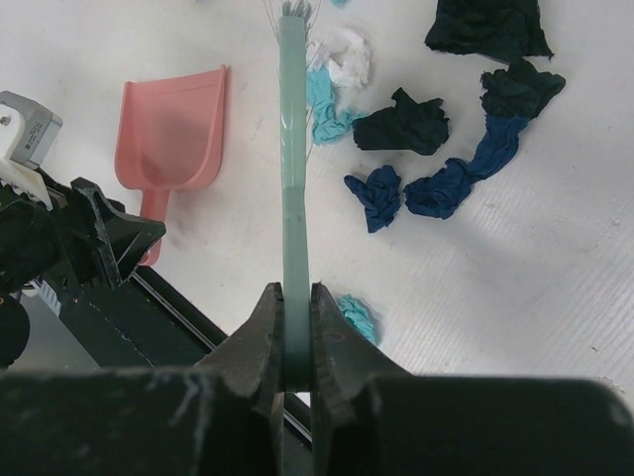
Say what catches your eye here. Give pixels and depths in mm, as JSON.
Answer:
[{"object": "dustpan", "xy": [170, 129], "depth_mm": 465}]

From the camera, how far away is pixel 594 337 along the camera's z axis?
0.288m

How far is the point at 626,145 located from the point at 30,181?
404mm

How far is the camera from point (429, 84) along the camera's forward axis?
1.092 feet

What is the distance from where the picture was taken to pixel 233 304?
1.415 ft

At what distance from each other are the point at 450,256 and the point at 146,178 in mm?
344

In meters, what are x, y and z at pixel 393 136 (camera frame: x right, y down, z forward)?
(0.060, -0.079, 0.337)

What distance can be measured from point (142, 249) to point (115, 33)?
0.291 m

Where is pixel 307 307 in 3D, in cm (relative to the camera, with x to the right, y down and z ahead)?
(-0.3, 1.9, 11.6)

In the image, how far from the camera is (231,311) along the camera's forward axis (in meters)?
0.433

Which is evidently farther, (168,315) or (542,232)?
(168,315)

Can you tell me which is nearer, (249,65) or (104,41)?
(249,65)

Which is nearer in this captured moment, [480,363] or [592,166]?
[592,166]

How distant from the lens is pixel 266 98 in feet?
1.328

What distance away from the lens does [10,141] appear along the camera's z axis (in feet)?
0.891

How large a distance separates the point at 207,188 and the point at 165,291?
0.435ft

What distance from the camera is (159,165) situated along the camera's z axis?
1.558 feet

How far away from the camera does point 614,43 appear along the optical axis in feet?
0.911
